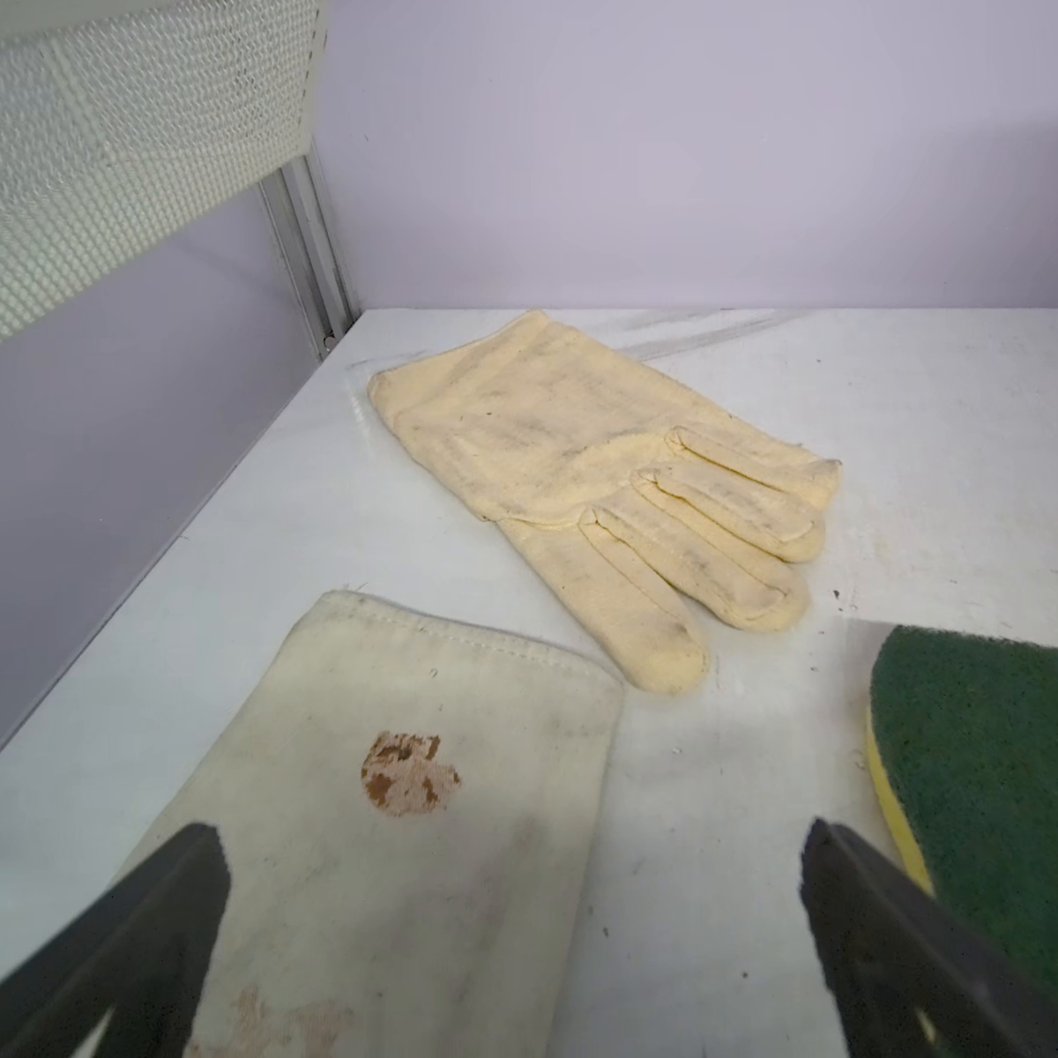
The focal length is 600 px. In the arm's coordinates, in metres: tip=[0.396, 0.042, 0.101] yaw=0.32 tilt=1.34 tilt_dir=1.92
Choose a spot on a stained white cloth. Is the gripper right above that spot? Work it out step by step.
Stained white cloth: pixel (396, 784)
Spot straight below the gripper: (560, 1003)
Error right in the picture: about -0.048 m
Error up in the picture: about 0.054 m
Picture right, in the arm's axes = (cos(yaw), sin(yaw)) = (cos(0.32), sin(0.32)) = (0.949, 0.315)
Picture up, in the arm's axes = (-sin(yaw), cos(yaw)) = (-0.315, 0.949)
Move = error right * picture right + error up * picture up = -0.048 * (0.949, 0.315) + 0.054 * (-0.315, 0.949) = (-0.063, 0.036) m
Goal = tip + move = (0.396, 0.042) + (-0.063, 0.036) = (0.333, 0.078) m
Distance to move = sqrt((-0.063)^2 + 0.036^2) = 0.073 m
Lined up (within 0.02 m)? 0.073 >= 0.02, so no
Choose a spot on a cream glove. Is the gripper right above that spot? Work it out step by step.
Cream glove: pixel (631, 487)
Spot straight below the gripper: (560, 1003)
Error right in the picture: about 0.043 m
Error up in the picture: about 0.175 m
Picture right, in the arm's axes = (cos(yaw), sin(yaw)) = (cos(0.32), sin(0.32)) = (0.949, 0.315)
Picture up, in the arm's axes = (-sin(yaw), cos(yaw)) = (-0.315, 0.949)
Move = error right * picture right + error up * picture up = 0.043 * (0.949, 0.315) + 0.175 * (-0.315, 0.949) = (-0.014, 0.180) m
Goal = tip + move = (0.396, 0.042) + (-0.014, 0.180) = (0.382, 0.222) m
Distance to move = sqrt((-0.014)^2 + 0.180^2) = 0.181 m
Lined up (within 0.02 m)? 0.181 >= 0.02, so no
